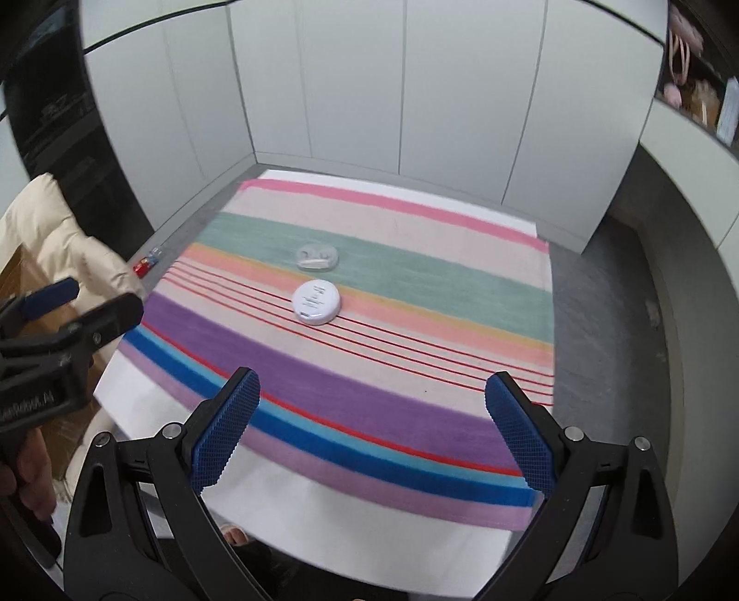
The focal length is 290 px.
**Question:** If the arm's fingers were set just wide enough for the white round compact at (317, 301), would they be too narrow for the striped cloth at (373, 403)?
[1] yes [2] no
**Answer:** 1

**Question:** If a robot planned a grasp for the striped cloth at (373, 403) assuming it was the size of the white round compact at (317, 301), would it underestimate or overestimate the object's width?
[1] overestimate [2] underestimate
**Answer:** 2

